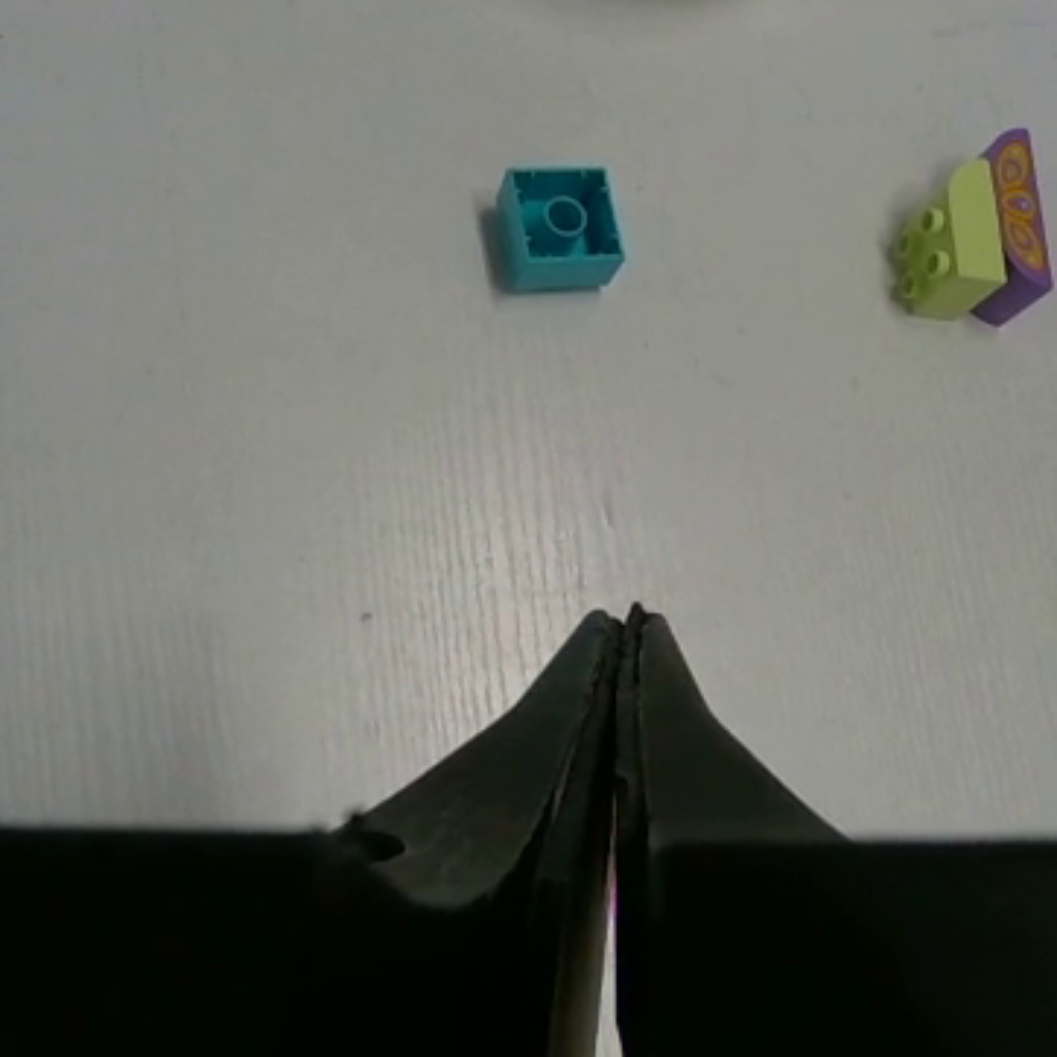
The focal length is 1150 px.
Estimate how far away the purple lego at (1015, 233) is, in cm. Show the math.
True size ~ 6.7 cm
Endpoints: (1011, 317), (1022, 131)
Apparent size = sqrt((1022 - 1011)**2 + (317 - 131)**2) = 186 px
Depth = focal length * true size / apparent size = 1150 * 6.7 / 186 = 41.4 cm
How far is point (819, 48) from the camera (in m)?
0.43
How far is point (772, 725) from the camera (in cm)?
34.8
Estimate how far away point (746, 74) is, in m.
0.41
